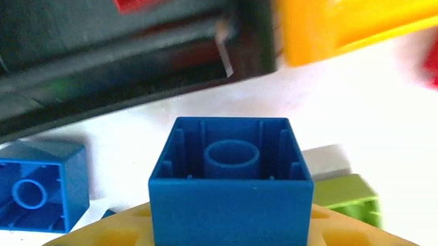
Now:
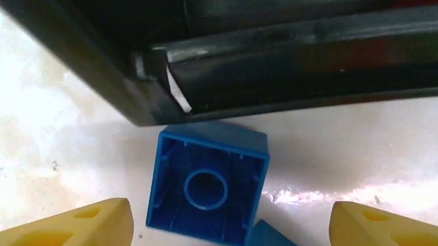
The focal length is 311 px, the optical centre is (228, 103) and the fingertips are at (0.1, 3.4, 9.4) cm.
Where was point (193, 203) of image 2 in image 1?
[24, 205]
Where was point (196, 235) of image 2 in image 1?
[33, 228]
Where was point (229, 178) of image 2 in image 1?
[45, 182]
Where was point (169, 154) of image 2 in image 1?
out of view
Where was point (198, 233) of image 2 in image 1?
[35, 227]
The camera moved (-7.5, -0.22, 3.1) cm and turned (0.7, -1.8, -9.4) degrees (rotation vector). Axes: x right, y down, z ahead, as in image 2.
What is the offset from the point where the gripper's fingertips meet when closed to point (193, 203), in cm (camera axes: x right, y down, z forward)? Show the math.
In image 1: (24, 205)
Lens distortion: small
Corrected for the turn = (24, 205) rotated by (-0.7, 1.8, 9.4) degrees = (23, 174)
Shift in x = 23 - 193 = -170 px
Pixels from centre = 23 - 228 = -205 px
Depth = (focal length × move right - pixels from centre × move ahead) / shift = (311 × (-7.5) - (-205) × 3.1) / (-170) = (-2332.5 - (-635.5)) / (-170) = -1697 / (-170) = 10.0 cm
Right of the camera = (x - centre x) × depth / focal length = (193 - 228) × 10.0 / 311 = -1.1 cm
Down from the camera = (y - centre y) × depth / focal length = (203 - 103) × 10.0 / 311 = 3.2 cm
Offset = (right, down, depth) - fingertips = (-1.1, 3.2, 10.0) - (0.1, 3.4, 9.4) = (-1.2, -0.2, 0.6) cm
Would the fingertips close on that exact spot? maybe
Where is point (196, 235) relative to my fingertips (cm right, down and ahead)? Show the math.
In image 1: (33, 228)
Lens distortion: small
Corrected for the turn = (33, 228) rotated by (-0.7, 1.8, 9.4) degrees = (28, 198)
Shift in x = 28 - 196 = -168 px
Pixels from centre = 28 - 228 = -200 px
Depth = (focal length × move right - pixels from centre × move ahead) / shift = (311 × (-7.5) - (-200) × 3.1) / (-168) = (-2332.5 - (-620)) / (-168) = -1712.5 / (-168) = 10.2 cm
Right of the camera = (x - centre x) × depth / focal length = (196 - 228) × 10.2 / 311 = -1.0 cm
Down from the camera = (y - centre y) × depth / focal length = (235 - 103) × 10.2 / 311 = 4.3 cm
Offset = (right, down, depth) - fingertips = (-1.0, 4.3, 10.2) - (0.1, 3.4, 9.4) = (-1.1, 0.9, 0.8) cm
Would the fingertips close on that exact spot? maybe
